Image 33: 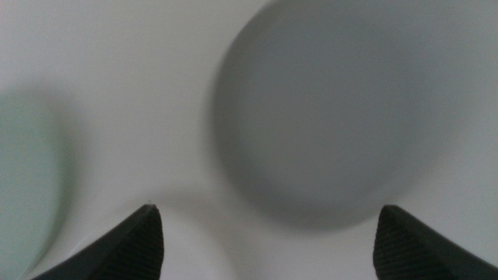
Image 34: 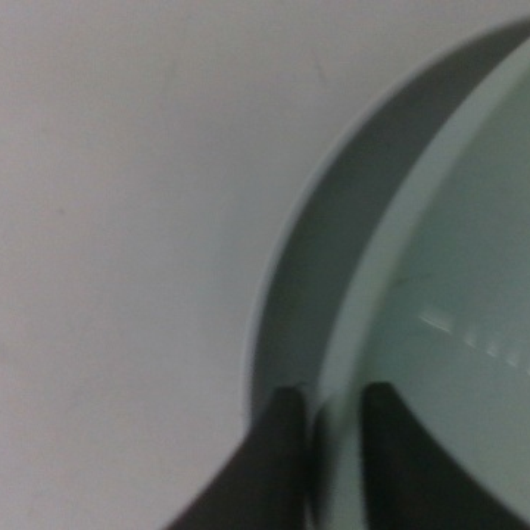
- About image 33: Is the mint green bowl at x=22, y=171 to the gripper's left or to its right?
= left
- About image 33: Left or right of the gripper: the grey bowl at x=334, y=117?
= right
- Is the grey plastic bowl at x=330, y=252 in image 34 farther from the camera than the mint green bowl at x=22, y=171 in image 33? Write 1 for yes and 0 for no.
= 0
